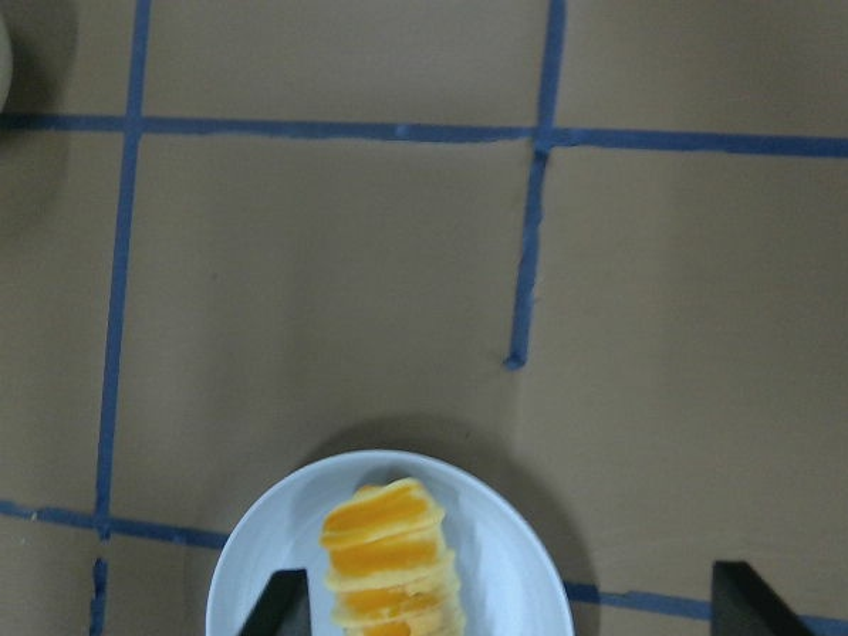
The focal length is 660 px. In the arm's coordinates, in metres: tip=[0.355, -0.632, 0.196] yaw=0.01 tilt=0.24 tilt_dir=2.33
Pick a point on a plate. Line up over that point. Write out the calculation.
Plate: pixel (519, 631)
Where the gripper would land: (544, 471)
Gap right in the image ≈ -0.016 m
Gap up in the image ≈ -0.085 m
Image right, in the arm's axes = (cos(yaw), sin(yaw)) = (cos(0.01), sin(0.01)) = (1.000, 0.010)
Image up, in the arm's axes = (-sin(yaw), cos(yaw)) = (-0.010, 1.000)
Move = gap right · image right + gap up · image up = -0.016 · (1.000, 0.010) + (-0.085) · (-0.010, 1.000) = (-0.015, -0.085) m
New position = tip + move = (0.355, -0.632) + (-0.015, -0.085) = (0.340, -0.717) m
Length of the move = √((-0.015)² + (-0.085)²) = 0.086 m
Lined up to begin with (within 0.02 m)? 0.086 ≥ 0.02, so no
